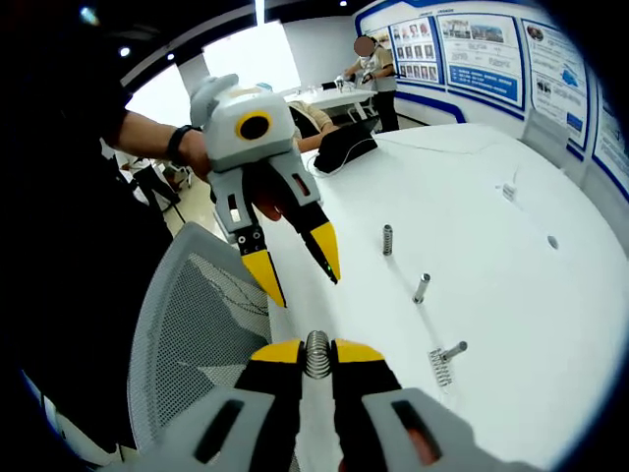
Input: Please tell me the depth of the spring at (316, 354) as seen from the camera.
(1) 2.8 in
(2) 4.0 in
Output: (2)
Input: Of the two, the surface at (431, 137) and the surface at (446, 383), which one is farther back?
(1) the surface at (446, 383)
(2) the surface at (431, 137)
Output: (2)
Input: What's the range from the camera to the surface at (144, 305)?
(1) 3.3 in
(2) 6.9 in
(3) 4.8 in
Output: (2)
Input: Let me know the depth of the surface at (362, 184).
(1) 30.6 in
(2) 19.2 in
Output: (2)
